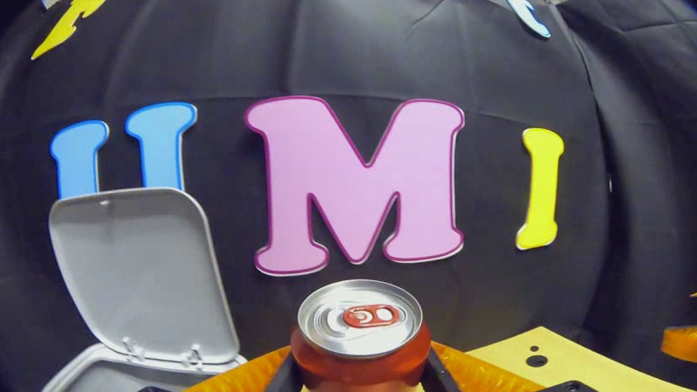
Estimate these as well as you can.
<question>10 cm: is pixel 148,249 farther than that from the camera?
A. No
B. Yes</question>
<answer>B. Yes</answer>
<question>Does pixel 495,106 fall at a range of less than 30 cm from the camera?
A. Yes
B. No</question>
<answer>B. No</answer>
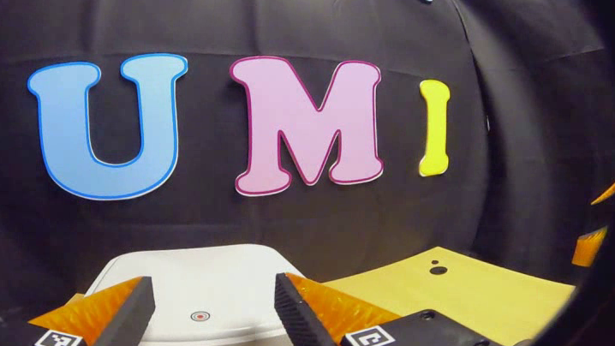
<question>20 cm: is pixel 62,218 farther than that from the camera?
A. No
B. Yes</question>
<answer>B. Yes</answer>
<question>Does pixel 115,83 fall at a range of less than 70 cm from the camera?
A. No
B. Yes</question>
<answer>B. Yes</answer>
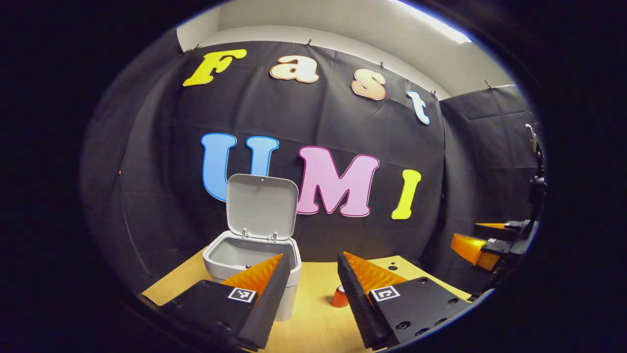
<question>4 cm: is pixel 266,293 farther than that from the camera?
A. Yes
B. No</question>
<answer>A. Yes</answer>
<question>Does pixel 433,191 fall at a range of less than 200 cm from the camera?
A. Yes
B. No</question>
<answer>A. Yes</answer>
